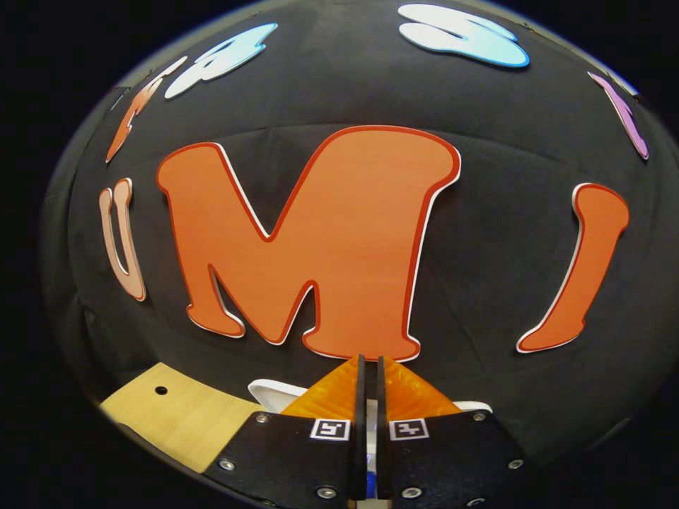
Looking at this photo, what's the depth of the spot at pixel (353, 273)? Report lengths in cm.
20.9 cm
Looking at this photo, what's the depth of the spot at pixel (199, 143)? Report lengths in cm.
19.3 cm
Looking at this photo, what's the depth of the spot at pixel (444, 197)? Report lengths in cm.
17.5 cm
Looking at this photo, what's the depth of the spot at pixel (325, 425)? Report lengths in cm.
6.0 cm
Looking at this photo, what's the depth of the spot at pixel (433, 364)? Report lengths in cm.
25.1 cm
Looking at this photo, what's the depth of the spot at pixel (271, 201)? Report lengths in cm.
20.2 cm
